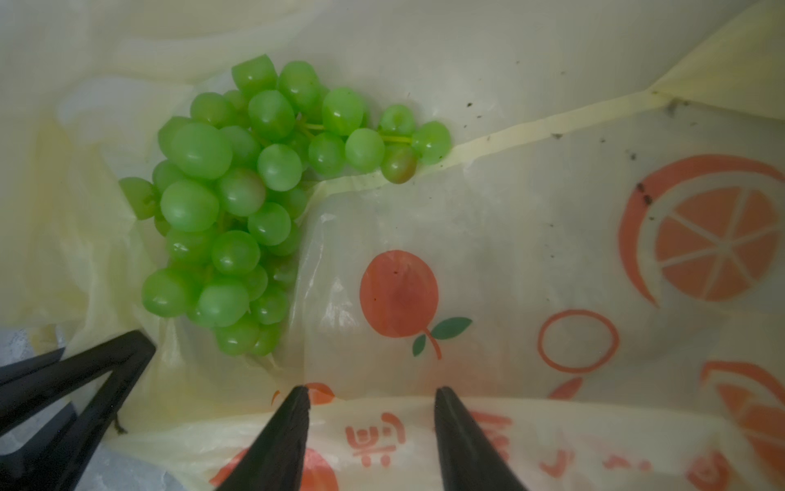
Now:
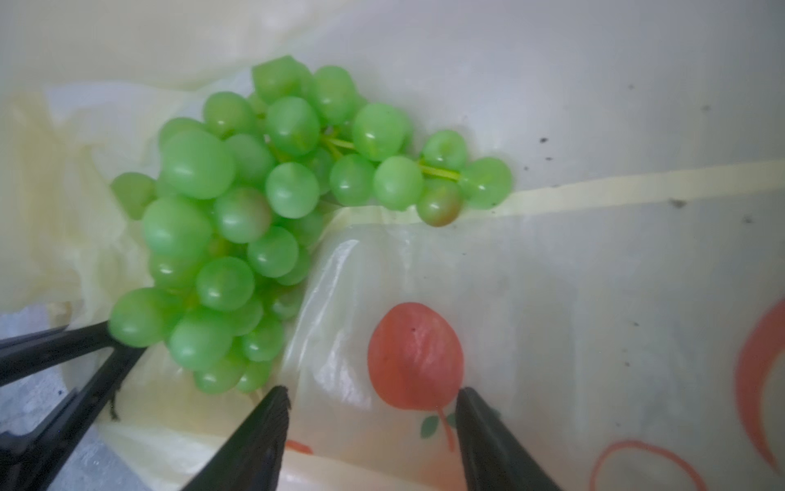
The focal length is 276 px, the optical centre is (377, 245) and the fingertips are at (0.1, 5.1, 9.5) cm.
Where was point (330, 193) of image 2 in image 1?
[309, 170]
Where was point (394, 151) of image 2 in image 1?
[358, 126]
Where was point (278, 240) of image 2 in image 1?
[272, 213]
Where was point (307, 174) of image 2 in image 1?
[290, 152]
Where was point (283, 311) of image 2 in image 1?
[284, 278]
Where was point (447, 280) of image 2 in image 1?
[414, 226]
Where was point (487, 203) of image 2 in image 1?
[435, 157]
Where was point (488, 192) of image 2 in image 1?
[434, 149]
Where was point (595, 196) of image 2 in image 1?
[508, 139]
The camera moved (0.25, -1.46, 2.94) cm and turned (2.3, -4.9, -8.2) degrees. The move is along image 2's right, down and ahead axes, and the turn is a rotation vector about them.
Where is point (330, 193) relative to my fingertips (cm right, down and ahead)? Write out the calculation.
Match in image 1: (309, 170)
Lens distortion: small, but non-square pixels can throw off triangulation
Estimated depth ≈ 12.7 cm
Right of the camera ≈ -2.1 cm
Down from the camera ≈ -2.2 cm
From the fingertips = (right, down, depth) - fingertips = (-2.1, -2.2, 12.7) - (0.1, 5.1, 9.5) = (-2.2, -7.3, 3.2) cm
Is that point where the fingertips would close? no
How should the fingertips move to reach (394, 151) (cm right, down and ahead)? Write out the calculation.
Match in image 1: (358, 126)
Lens distortion: small, but non-square pixels can throw off triangulation
Estimated depth ≈ 10.6 cm
Right of the camera ≈ 0.7 cm
Down from the camera ≈ -3.4 cm
From the fingertips = (right, down, depth) - fingertips = (0.7, -3.4, 10.6) - (0.1, 5.1, 9.5) = (0.6, -8.5, 1.1) cm
Is that point where the fingertips would close? no
